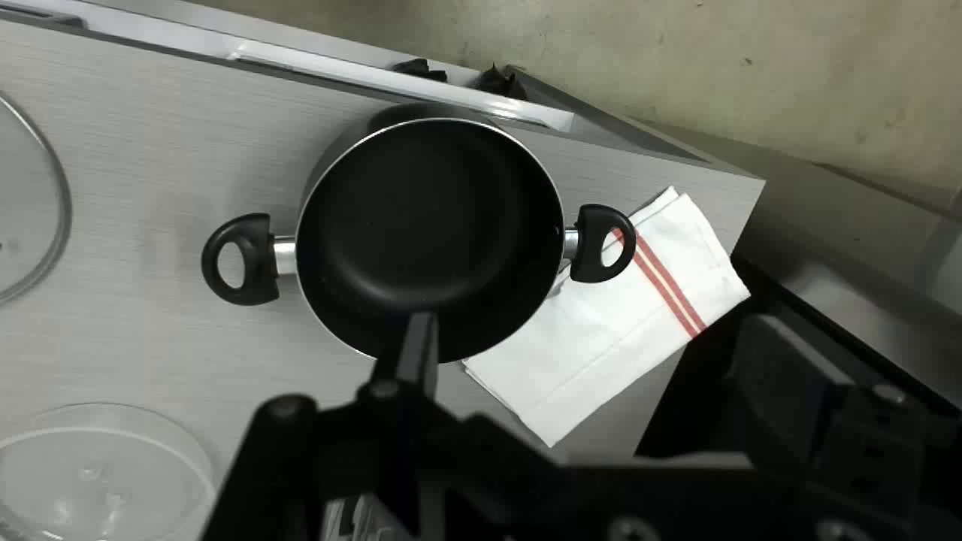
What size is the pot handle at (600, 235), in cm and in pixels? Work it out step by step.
Physical size ≈ 7.6 cm
Edges: (600, 205), (600, 281)
Size in pixels = 281 - 205 = 76 px
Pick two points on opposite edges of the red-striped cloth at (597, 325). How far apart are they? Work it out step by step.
Physical size ≈ 32.9 cm
Edges: (499, 400), (715, 236)
Size in pixels = √((715 - 499)² + (400 - 236)²) = 271 px
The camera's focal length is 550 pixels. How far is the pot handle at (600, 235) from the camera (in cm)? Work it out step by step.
Depth = focal length × physical size / size in pixels = 550 × 7.6 / 76 = 55.0 cm
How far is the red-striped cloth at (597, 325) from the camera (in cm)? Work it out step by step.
Depth = focal length × physical size / size in pixels = 550 × 32.9 / 271 = 66.8 cm
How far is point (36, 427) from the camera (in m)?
0.570
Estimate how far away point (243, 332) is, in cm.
58.2
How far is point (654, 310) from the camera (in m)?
0.693
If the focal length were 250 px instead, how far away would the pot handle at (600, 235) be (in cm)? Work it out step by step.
Depth = focal length × physical size / size in pixels = 250 × 7.6 / 76 = 25.0 cm
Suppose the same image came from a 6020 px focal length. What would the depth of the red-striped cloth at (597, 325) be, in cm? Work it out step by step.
Depth = focal length × physical size / size in pixels = 6020 × 32.9 / 271 = 730.8 cm
